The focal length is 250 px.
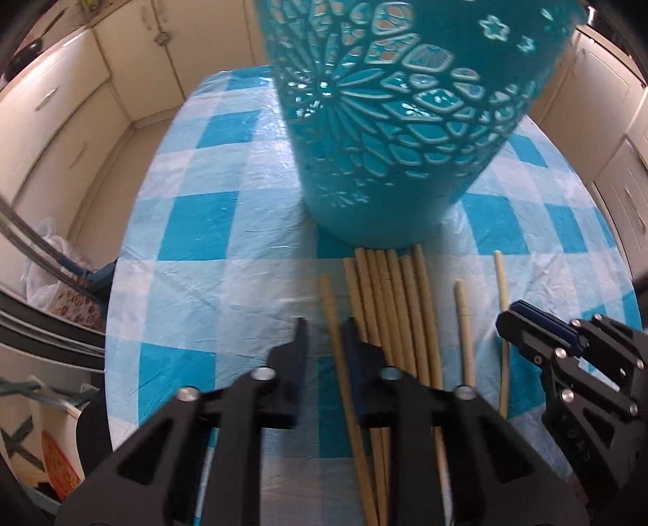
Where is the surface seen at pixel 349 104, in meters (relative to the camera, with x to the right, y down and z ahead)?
(0.008, -0.047, 0.063)

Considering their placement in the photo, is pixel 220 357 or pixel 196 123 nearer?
pixel 220 357

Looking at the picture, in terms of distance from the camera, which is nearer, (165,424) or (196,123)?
(165,424)

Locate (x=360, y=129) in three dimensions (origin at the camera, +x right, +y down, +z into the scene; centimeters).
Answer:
(1.2, -4.2, 7.0)

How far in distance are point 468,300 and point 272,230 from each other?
5.13 inches

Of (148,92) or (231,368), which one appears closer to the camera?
(231,368)

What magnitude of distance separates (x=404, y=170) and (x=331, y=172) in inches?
1.23

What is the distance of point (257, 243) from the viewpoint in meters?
0.15

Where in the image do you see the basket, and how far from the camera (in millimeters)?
[389,121], 62 millimeters

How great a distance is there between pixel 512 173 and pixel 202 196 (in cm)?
28.1

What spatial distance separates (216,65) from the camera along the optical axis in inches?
28.63

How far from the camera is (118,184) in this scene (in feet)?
2.55

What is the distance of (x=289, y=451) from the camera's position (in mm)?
99

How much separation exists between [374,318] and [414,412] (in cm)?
7.1

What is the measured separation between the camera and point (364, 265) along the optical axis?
0.14m

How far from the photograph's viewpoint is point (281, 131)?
0.639ft

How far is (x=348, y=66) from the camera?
5.1 cm

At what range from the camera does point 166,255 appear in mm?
146
